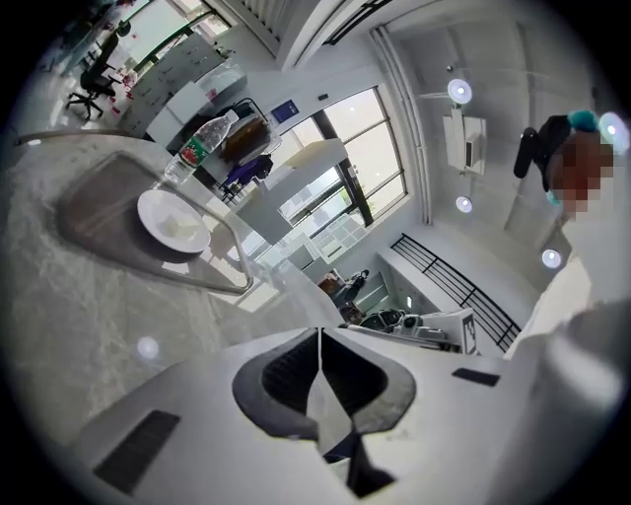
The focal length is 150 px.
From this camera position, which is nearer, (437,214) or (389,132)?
(389,132)

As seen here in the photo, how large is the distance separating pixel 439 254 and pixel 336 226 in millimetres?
3627

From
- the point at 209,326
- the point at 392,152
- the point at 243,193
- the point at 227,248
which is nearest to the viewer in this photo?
the point at 209,326

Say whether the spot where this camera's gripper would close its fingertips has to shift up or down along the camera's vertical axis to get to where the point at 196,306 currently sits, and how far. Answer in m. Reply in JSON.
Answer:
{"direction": "down", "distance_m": 0.023}

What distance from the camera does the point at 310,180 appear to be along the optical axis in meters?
1.70

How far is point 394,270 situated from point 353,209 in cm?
278.5

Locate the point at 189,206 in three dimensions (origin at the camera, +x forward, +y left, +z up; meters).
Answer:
(0.278, 0.302, 0.109)

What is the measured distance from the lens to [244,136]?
1842mm

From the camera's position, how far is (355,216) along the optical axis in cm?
438.3

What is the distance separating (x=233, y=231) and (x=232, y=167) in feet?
8.64

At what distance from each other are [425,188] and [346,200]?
279.0cm

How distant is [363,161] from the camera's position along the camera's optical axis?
3552 mm

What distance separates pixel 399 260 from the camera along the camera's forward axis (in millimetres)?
4642

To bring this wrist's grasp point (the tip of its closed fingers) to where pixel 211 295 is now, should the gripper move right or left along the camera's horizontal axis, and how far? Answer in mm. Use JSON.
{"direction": "left", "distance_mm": 182}

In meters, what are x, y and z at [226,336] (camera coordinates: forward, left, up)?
(0.180, 0.133, -0.123)

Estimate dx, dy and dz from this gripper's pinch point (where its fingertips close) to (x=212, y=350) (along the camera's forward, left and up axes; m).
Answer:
(0.033, 0.140, -0.069)

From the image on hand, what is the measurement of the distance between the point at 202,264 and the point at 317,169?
1.77 meters

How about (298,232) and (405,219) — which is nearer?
(298,232)

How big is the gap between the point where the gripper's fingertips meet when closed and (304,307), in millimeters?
431

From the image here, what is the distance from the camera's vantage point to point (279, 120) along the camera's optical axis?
7.164ft

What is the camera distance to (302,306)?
1.662 ft

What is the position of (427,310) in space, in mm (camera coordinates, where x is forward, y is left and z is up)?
(4161, -3690, -1936)

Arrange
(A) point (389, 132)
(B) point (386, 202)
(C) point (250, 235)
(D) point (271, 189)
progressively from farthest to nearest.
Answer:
(B) point (386, 202) → (A) point (389, 132) → (D) point (271, 189) → (C) point (250, 235)

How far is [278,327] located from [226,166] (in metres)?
2.94

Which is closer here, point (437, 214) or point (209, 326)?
point (209, 326)

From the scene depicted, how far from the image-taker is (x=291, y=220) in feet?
12.07

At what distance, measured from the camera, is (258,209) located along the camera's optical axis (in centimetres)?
164.7
